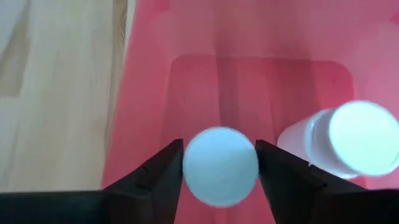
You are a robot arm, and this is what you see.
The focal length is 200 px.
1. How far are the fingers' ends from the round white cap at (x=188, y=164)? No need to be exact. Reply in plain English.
Measured from the fingertips, the round white cap at (x=188, y=164) is 1 inch away.
